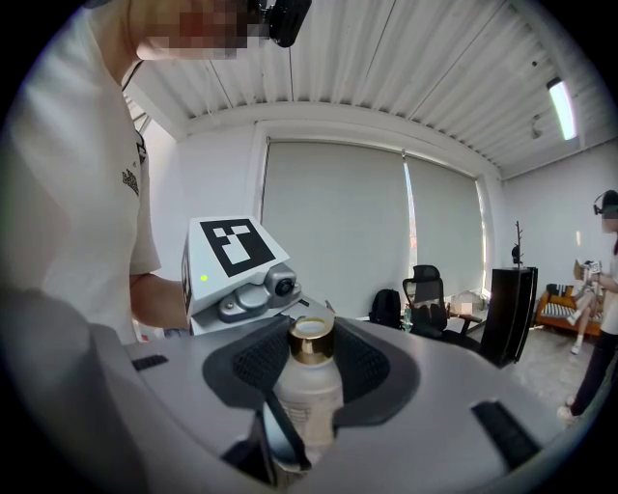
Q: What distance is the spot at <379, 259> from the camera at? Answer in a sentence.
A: Its depth is about 1.60 m.
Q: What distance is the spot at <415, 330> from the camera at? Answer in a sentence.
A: Its depth is about 1.07 m.
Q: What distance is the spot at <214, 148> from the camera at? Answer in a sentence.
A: Its depth is about 1.42 m.
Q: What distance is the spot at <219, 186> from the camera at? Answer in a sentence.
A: Its depth is about 1.40 m.
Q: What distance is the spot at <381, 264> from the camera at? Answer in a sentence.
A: Its depth is about 1.60 m.
